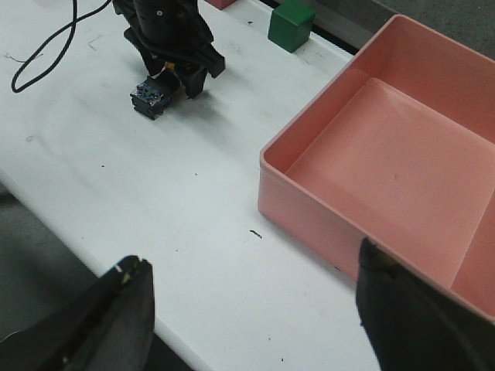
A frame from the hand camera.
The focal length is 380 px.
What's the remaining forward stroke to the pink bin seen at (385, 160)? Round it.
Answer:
approx. 0.37 m
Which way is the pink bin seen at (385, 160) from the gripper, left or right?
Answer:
right
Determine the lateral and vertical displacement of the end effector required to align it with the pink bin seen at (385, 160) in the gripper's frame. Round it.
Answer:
right by 0.18 m, down by 0.08 m
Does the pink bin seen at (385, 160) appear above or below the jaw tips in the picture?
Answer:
above
